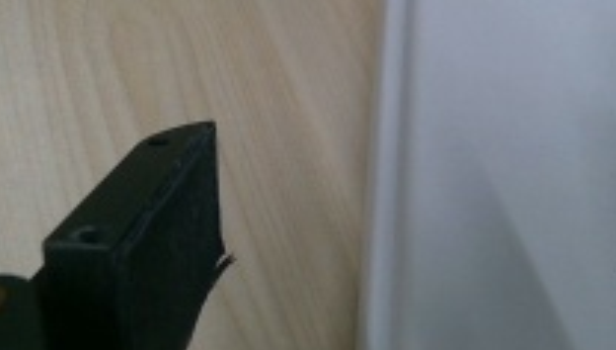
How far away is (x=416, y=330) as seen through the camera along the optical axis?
122mm

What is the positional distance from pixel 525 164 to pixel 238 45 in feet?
0.265

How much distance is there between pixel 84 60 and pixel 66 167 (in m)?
0.029

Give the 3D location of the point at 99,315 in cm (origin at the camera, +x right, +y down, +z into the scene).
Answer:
(-2.2, 1.5, 7.1)

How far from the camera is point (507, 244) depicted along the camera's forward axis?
0.416ft

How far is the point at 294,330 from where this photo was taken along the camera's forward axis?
0.149 m

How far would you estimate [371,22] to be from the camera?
6.81 inches

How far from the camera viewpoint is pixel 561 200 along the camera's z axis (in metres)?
0.130

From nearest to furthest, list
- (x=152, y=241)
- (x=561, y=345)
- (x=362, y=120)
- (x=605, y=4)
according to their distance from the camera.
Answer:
(x=152, y=241)
(x=561, y=345)
(x=605, y=4)
(x=362, y=120)

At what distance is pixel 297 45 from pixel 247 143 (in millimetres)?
30

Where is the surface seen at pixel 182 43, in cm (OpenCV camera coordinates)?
(-3.3, -3.5, 16.9)

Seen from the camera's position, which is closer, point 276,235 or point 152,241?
point 152,241

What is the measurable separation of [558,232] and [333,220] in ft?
0.174

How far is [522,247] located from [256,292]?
6.1cm

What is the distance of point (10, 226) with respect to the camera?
0.155 meters

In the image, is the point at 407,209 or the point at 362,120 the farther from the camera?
the point at 362,120

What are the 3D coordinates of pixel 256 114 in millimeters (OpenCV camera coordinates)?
(-13, -16, 164)

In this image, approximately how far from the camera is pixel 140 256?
0.073 metres

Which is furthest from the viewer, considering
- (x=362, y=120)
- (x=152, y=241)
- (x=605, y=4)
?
(x=362, y=120)

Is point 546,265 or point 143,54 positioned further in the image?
point 143,54

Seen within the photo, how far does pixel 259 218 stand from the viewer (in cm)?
15.6

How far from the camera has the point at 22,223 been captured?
15.5 centimetres
